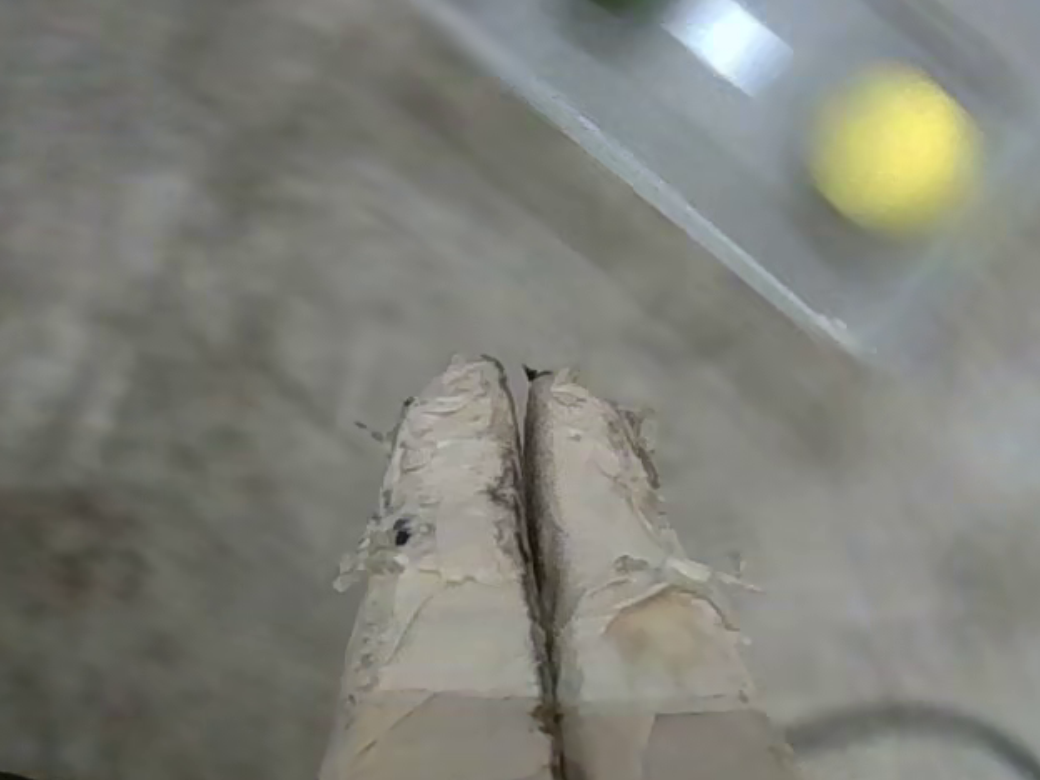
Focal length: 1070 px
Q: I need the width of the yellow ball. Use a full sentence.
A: To fit around the yellow ball, the fingers should spread 7.3 centimetres.
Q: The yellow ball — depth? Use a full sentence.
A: Seen from the camera, the yellow ball lies at a depth of 45.8 centimetres.
